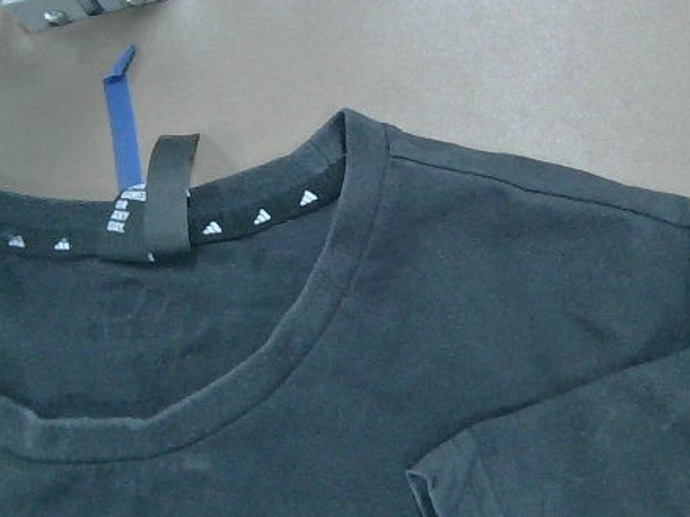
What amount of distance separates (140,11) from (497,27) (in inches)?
5.83

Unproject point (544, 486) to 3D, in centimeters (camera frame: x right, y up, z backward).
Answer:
(6.8, -7.8, -25.1)

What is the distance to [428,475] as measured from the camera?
25.5 cm

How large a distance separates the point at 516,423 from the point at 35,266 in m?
0.19

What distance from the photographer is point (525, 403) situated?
25.7 centimetres

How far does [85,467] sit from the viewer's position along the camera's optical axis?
263 millimetres

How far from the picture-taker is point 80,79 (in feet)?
0.98

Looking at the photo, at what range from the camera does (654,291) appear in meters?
0.26

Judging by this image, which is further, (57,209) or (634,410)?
(57,209)

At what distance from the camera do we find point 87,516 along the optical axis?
260 mm

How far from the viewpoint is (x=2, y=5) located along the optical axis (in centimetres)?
30.8

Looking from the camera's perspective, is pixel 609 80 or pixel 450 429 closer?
pixel 450 429

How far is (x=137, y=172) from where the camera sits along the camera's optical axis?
0.29 metres

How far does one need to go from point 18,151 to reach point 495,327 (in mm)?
202

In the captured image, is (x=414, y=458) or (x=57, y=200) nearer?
(x=414, y=458)

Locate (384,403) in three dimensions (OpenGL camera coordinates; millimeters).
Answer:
(14, -51, -261)

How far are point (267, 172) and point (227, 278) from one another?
0.143ft

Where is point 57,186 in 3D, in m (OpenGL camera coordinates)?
(-0.115, 0.029, -0.291)

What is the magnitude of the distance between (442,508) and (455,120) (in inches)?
5.65

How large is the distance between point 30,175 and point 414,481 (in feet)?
0.62

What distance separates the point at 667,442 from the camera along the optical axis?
0.821ft
